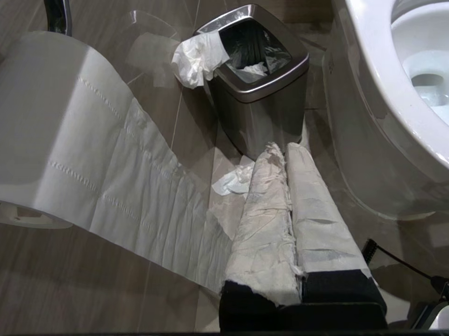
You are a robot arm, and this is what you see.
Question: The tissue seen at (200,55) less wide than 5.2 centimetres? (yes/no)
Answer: No.

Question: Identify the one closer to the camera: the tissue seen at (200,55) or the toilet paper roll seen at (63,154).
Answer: The toilet paper roll.

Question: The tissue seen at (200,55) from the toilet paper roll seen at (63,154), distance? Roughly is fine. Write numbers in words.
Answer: Forty-eight centimetres.

